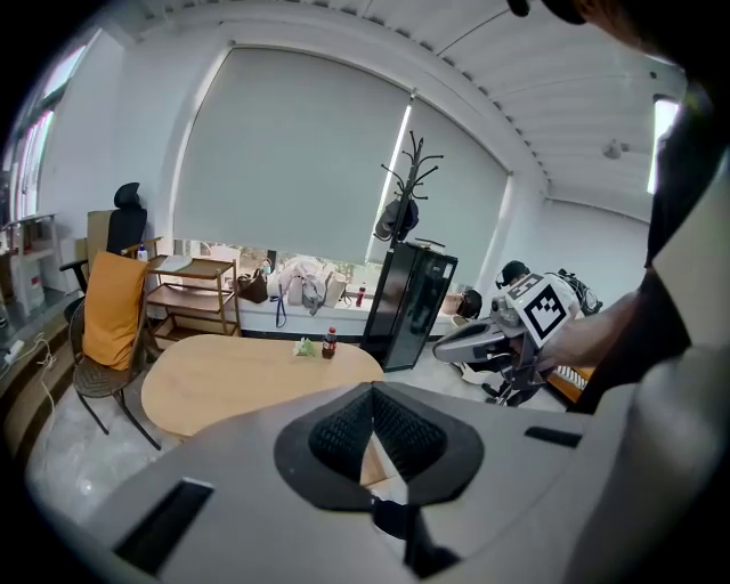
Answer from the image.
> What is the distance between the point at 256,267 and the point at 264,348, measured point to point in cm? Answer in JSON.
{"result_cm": 114.3}
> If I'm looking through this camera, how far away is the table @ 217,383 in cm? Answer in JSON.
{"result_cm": 45.8}
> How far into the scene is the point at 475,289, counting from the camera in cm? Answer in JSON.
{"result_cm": 227.9}
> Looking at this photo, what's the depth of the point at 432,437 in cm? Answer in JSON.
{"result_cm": 5.9}
